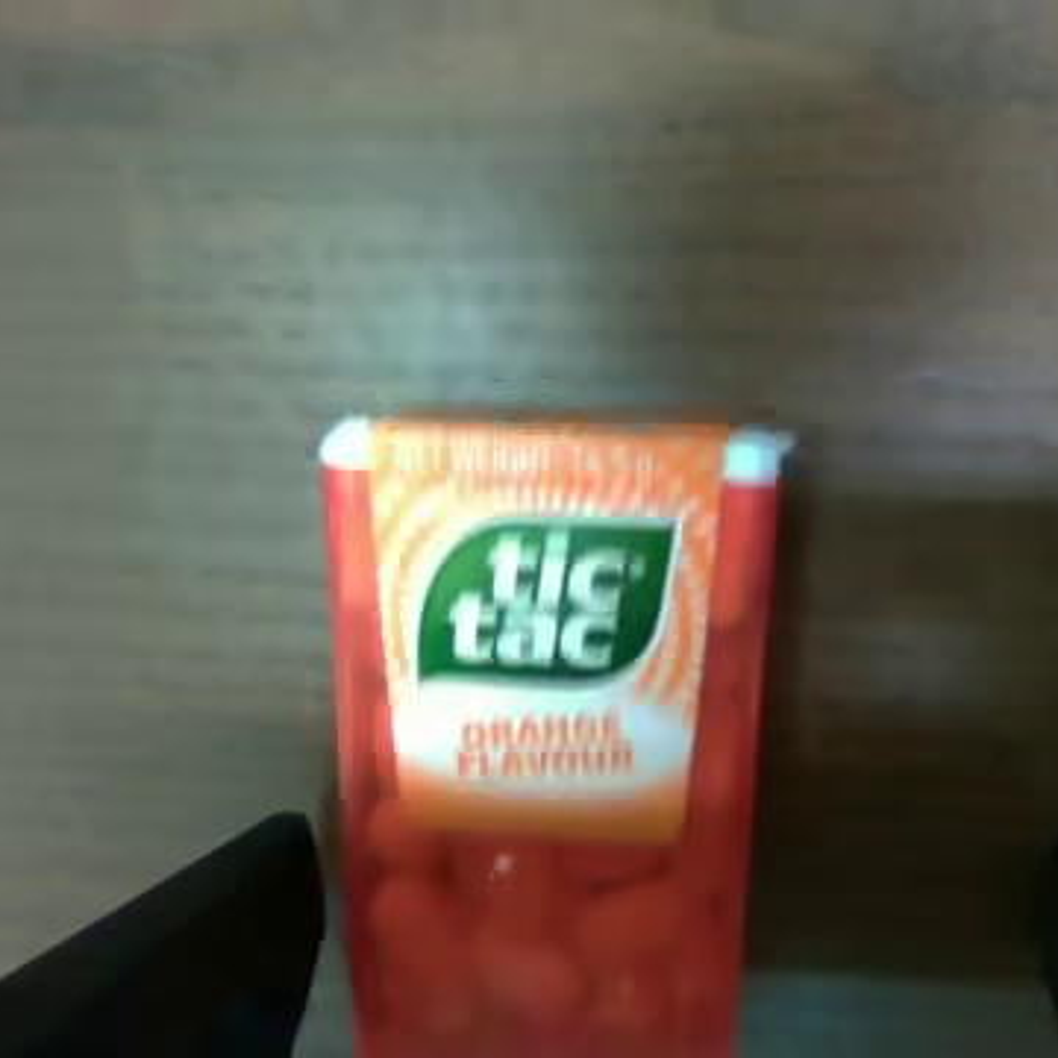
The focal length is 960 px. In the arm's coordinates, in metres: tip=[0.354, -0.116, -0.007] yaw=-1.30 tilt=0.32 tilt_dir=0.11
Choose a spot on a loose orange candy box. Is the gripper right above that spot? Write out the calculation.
Loose orange candy box: at (551, 733)
Going straight down, the gripper lands at: (663, 884)
Offset right in the image ≈ -0.010 m
Offset up in the image ≈ 0.021 m
Image right, in the arm's axes = (cos(yaw), sin(yaw)) = (cos(-1.30), sin(-1.30)) = (0.267, -0.964)
Image up, in the arm's axes = (-sin(yaw), cos(yaw)) = (0.964, 0.267)
Move = offset right × image right + offset up × image up = -0.010 × (0.267, -0.964) + 0.021 × (0.964, 0.267) = (0.018, 0.015) m
New position = tip + move = (0.354, -0.116) + (0.018, 0.015) = (0.372, -0.101) m
Distance to move = √(0.018² + 0.015²) = 0.023 m
Lined up (within 0.02 m)? 0.023 ≥ 0.02, so no
